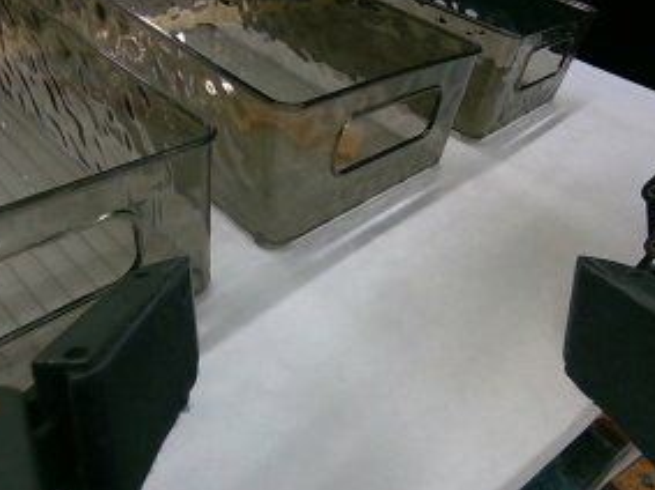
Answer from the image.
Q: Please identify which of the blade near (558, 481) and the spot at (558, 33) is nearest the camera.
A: blade near (558, 481)
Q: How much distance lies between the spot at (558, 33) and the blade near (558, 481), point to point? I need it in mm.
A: 313
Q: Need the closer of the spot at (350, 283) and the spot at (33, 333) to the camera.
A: spot at (33, 333)
